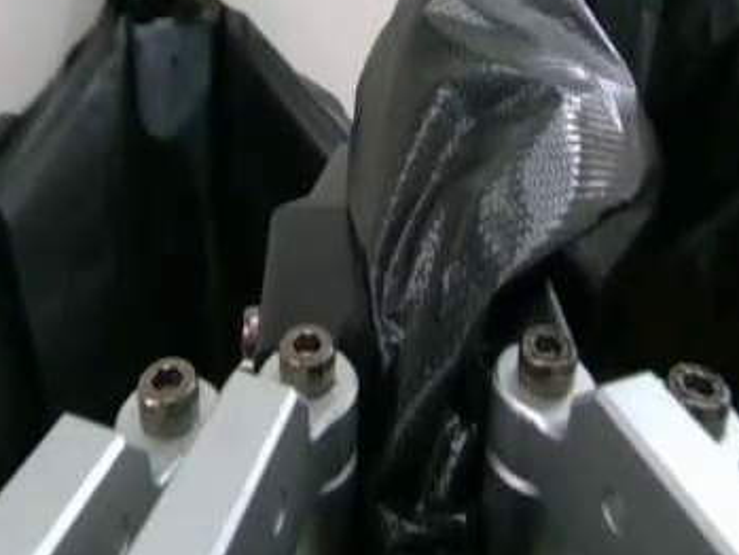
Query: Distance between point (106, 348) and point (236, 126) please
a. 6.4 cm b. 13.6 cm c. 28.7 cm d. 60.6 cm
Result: b
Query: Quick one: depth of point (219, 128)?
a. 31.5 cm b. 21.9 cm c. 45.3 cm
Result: c
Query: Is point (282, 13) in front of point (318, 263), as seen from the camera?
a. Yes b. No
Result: b
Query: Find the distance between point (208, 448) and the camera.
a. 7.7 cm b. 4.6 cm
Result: a
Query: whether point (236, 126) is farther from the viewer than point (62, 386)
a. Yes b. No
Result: a
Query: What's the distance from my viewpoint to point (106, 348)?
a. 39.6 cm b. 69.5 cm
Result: a
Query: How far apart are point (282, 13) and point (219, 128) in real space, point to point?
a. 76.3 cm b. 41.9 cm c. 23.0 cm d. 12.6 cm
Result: d
